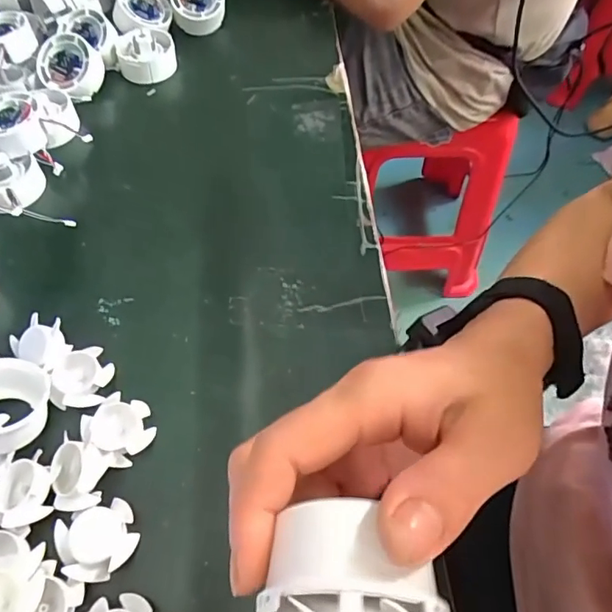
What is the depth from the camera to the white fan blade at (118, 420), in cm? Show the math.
Edge pixels: (80, 429), (156, 429)
Physical span across the view ≈ 4.4 cm
Apparent span = 156 - 80 = 76 px
Focal length ≈ 510 px
Depth = focal length · physical span / apparent span = 510 · 4.4 / 76 = 29.5 cm
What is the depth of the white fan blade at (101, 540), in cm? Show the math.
Edge pixels: (61, 561), (138, 533)
Physical span across the view ≈ 4.3 cm
Apparent span = √((138 - 61)² + (561 - 533)²) = 82 px
Depth = focal length · physical span / apparent span = 510 · 4.3 / 82 = 26.7 cm
